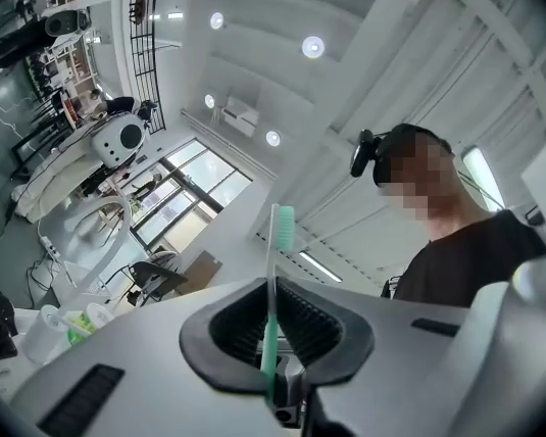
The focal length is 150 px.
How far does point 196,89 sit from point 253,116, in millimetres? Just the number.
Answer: 3223
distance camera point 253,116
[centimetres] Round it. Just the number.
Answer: 452
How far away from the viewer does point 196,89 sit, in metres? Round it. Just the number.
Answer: 4.75
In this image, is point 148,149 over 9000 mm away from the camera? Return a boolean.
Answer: false
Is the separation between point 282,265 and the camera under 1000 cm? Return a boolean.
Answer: true
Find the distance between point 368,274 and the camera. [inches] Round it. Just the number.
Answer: 120
